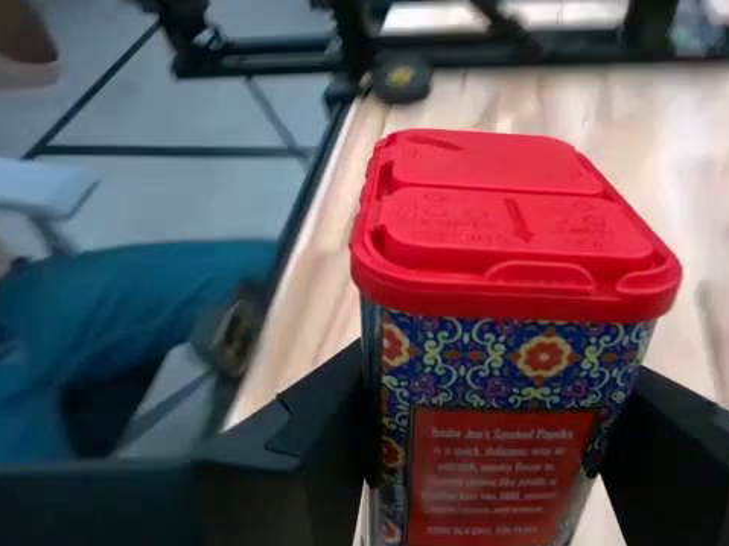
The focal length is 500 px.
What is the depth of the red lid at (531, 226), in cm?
7.6
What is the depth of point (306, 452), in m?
0.060
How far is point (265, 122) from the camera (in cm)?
212.8
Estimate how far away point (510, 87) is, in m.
0.609
